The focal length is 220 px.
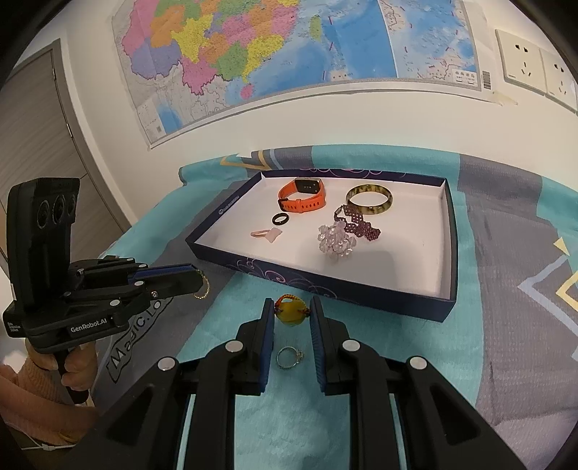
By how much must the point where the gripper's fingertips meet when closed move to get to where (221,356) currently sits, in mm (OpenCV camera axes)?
(-27, 2, -57)

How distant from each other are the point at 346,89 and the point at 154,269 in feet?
1.165

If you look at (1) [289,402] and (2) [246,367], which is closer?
(2) [246,367]

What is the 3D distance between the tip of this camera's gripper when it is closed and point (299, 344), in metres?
0.053

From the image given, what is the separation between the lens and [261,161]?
431mm

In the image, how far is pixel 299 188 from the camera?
0.326 metres

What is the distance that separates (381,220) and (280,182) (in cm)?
18.8

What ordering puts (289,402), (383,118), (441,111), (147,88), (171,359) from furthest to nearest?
(147,88) → (383,118) → (441,111) → (289,402) → (171,359)

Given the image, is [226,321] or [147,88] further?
[147,88]

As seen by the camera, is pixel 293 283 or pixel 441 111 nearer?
pixel 293 283

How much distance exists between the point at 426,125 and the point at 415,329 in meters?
0.294

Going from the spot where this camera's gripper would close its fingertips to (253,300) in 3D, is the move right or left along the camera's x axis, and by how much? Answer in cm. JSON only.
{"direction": "left", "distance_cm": 3.6}

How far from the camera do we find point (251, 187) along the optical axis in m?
0.359

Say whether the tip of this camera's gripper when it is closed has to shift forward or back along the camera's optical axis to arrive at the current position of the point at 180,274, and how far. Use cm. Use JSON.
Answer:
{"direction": "forward", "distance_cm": 2.0}

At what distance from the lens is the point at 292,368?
5.93 inches

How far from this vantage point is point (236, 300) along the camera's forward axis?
0.214 metres

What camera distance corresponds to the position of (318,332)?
0.091 meters

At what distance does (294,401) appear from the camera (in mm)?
131

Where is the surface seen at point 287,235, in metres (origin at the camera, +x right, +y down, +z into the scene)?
(-0.004, -0.018, 0.265)

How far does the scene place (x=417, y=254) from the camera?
0.193m

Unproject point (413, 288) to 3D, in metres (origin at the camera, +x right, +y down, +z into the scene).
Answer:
(0.107, 0.033, 0.170)

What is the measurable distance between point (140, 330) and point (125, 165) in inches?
40.05

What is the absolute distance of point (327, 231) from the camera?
9.59 inches

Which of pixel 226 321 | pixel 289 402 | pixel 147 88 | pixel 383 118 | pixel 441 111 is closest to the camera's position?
pixel 289 402

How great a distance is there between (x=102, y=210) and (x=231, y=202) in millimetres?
1295

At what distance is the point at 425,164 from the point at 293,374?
0.329 meters

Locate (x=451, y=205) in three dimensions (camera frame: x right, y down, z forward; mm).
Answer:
(172, -48, 188)
